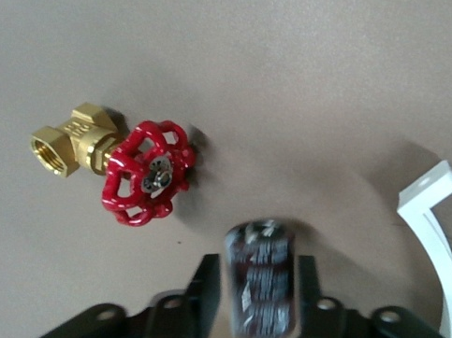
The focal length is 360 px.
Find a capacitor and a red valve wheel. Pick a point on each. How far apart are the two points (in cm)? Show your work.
Capacitor: pixel (259, 246), depth ≈ 14.7 cm
Red valve wheel: pixel (155, 171), depth ≈ 16.2 cm
Difference across the image ≈ 5.6 cm
Depth difference = 16.2 - 14.7 = 1.5 cm
Total distance = sqrt(difference across the image^2 + depth difference^2) = sqrt(5.6^2 + 1.5^2) = 5.8 cm
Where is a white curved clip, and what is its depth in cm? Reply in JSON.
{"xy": [440, 182], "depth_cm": 13.8}
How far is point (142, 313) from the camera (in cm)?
12.0
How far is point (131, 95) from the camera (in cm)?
19.5
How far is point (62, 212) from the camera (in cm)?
22.1
